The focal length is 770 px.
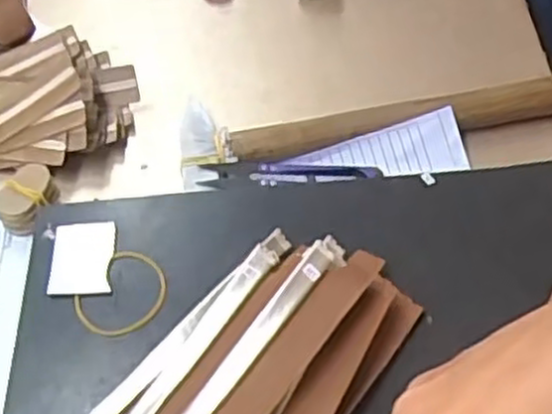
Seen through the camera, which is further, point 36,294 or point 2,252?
point 2,252

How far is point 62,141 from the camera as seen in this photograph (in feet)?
1.468

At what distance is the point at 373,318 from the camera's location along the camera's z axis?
13.56 inches

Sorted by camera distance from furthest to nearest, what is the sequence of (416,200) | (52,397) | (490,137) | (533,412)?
1. (490,137)
2. (416,200)
3. (52,397)
4. (533,412)

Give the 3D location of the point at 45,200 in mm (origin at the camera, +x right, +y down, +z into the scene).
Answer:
(-128, -4, 429)

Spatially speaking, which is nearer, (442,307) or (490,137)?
(442,307)

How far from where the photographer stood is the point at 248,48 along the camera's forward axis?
51.8 cm

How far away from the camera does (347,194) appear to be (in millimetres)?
408

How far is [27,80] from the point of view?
47.1 cm

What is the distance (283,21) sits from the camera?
0.539 meters

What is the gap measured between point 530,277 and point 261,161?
0.519 feet

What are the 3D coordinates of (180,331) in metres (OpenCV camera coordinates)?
(-0.044, 0.057, 0.361)

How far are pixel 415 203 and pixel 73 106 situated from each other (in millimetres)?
203

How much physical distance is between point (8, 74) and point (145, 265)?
0.177 metres

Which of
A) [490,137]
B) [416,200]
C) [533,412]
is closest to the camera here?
[533,412]

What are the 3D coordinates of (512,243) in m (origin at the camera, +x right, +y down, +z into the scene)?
(0.119, 0.018, 0.385)

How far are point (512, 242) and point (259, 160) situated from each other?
0.475 ft

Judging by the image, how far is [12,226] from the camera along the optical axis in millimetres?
424

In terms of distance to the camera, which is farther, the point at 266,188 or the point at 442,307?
the point at 266,188

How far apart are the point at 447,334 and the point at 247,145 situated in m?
0.159

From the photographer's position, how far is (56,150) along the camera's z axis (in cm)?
44.7

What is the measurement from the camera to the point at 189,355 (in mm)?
352

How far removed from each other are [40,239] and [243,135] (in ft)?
0.411
